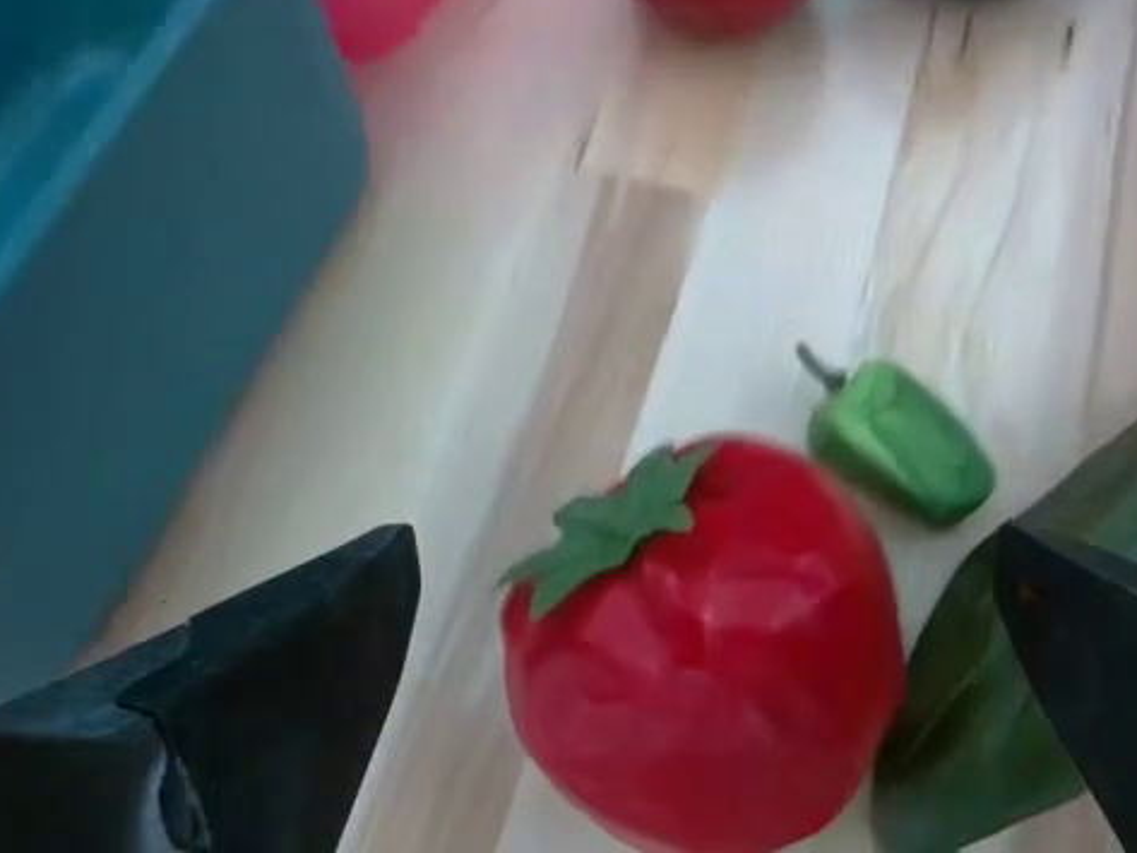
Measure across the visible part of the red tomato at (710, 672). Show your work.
Actual size ≈ 6.1 cm
Edges: (566, 791), (875, 538)
Size in the image = √((875 − 566)² + (791 − 538)²) = 399 px
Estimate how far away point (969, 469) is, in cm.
15.7
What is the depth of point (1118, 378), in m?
0.18
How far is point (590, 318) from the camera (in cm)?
19.7
